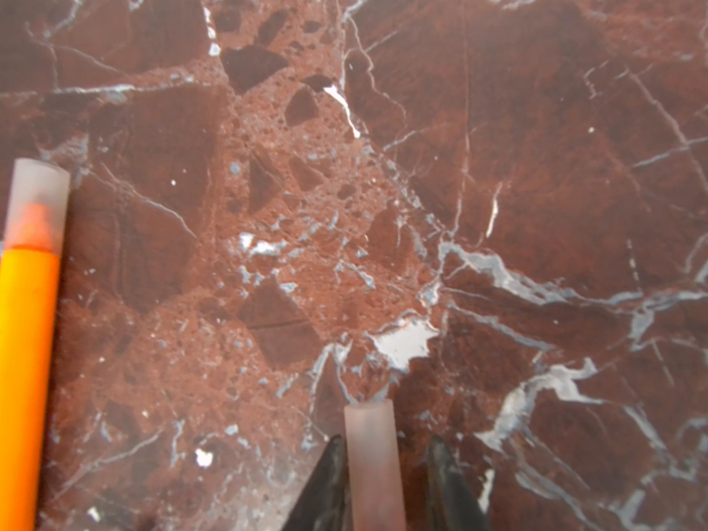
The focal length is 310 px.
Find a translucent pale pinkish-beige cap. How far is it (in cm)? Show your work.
Position in the image: (39, 182)
Edges: (32, 249), (43, 162)
Size in pixels = sqrt((43 - 32)**2 + (249 - 162)**2) = 88 px
Actual size ~ 3.5 cm
Depth = focal length * actual size / size in pixels = 310 * 3.5 / 88 = 12.3 cm
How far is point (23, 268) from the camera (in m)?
0.115
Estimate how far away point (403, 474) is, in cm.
9.7
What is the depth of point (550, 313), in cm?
10.2
